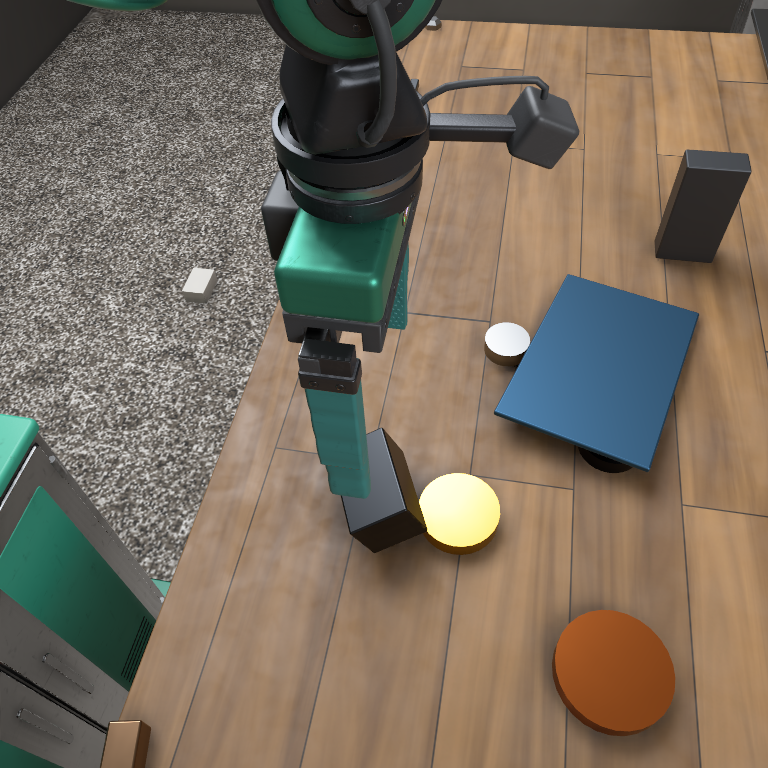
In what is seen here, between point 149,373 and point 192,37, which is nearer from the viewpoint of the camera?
point 149,373

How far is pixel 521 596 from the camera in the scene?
55.8cm

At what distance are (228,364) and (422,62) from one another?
915mm

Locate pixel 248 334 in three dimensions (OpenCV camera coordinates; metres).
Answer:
(-0.343, -0.125, 1.788)

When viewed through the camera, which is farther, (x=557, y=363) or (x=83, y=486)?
(x=83, y=486)

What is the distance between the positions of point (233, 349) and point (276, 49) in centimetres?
147.6

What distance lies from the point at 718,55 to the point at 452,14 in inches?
75.35

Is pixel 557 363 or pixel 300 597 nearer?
pixel 300 597

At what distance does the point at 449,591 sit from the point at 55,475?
1.433ft

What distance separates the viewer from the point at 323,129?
0.274m

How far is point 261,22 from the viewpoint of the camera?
278.9 centimetres

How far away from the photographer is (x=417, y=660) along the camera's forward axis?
531 mm

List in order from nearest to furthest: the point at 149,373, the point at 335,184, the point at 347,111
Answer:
1. the point at 347,111
2. the point at 335,184
3. the point at 149,373

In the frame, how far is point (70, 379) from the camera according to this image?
67.88 inches

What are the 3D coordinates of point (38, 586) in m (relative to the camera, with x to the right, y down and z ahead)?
(-0.357, 0.209, 0.729)

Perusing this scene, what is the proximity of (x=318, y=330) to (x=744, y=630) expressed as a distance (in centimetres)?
42.2

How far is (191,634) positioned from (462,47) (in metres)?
0.923

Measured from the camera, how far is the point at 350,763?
49.1 cm

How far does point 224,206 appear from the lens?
6.898 feet

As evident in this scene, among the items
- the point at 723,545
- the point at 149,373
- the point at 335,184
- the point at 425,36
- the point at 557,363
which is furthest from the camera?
the point at 149,373

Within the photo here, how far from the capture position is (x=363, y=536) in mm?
553

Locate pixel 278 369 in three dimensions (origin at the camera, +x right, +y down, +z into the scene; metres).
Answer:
(-0.106, -0.015, 0.709)

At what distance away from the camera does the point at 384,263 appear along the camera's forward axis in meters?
0.305
